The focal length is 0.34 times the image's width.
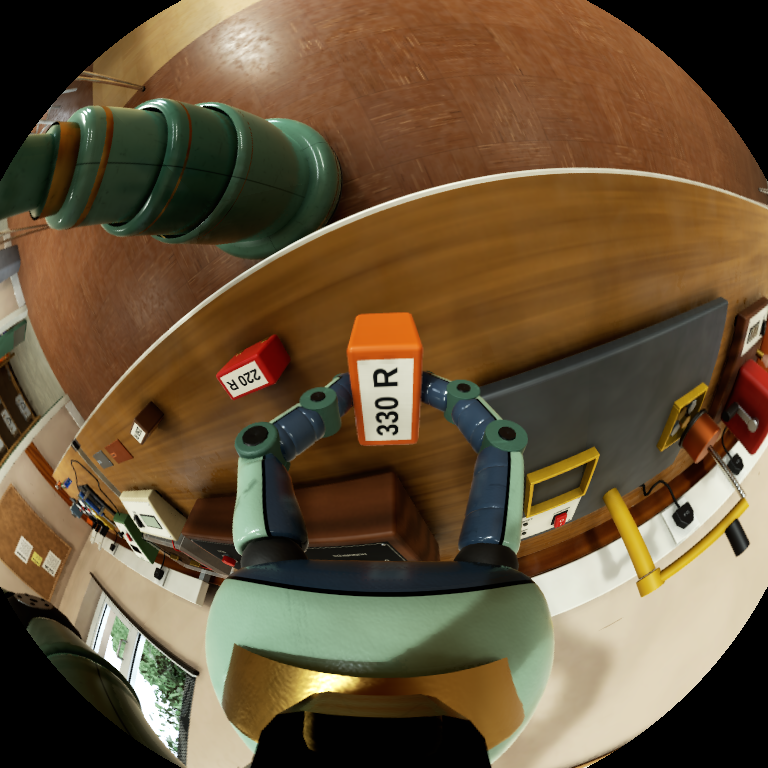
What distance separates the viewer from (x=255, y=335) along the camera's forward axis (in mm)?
163

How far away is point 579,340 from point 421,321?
126 millimetres

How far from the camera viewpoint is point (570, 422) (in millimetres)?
174

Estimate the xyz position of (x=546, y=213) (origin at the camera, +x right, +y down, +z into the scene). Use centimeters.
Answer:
(9.9, -10.4, 11.4)

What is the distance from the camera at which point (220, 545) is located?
0.734 feet

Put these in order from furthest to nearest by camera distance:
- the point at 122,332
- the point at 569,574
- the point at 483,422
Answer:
1. the point at 122,332
2. the point at 569,574
3. the point at 483,422

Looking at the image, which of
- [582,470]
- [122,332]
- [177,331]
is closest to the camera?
[177,331]

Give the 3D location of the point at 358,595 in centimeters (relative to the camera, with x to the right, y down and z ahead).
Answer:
(-0.3, 2.6, 2.4)

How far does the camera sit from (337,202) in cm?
67.0

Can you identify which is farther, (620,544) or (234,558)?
(620,544)

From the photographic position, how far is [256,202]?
38.3 centimetres

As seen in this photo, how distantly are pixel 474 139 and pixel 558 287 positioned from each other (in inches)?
34.54

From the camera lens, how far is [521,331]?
6.23 inches

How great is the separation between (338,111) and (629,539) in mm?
1228

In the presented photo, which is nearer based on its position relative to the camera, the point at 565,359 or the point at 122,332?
the point at 565,359

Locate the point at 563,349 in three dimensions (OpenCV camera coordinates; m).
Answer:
(0.135, -0.026, 0.164)

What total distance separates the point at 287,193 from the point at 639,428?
0.744 m

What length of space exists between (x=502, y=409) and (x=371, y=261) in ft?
0.418

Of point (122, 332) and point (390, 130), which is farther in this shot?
point (122, 332)

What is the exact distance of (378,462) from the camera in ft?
0.747

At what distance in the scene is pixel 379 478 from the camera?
220 millimetres

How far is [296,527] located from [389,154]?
95.4cm

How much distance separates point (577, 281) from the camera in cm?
13.5
